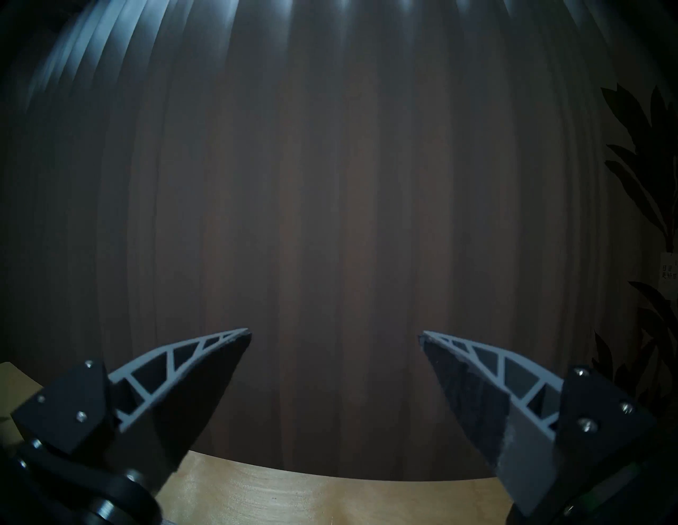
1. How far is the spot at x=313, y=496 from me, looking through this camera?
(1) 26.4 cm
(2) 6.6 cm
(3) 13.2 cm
(1)
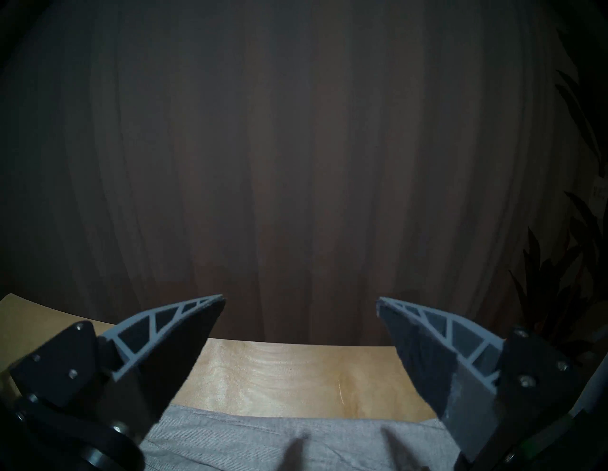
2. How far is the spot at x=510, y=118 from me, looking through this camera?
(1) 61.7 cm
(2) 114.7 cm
(1)
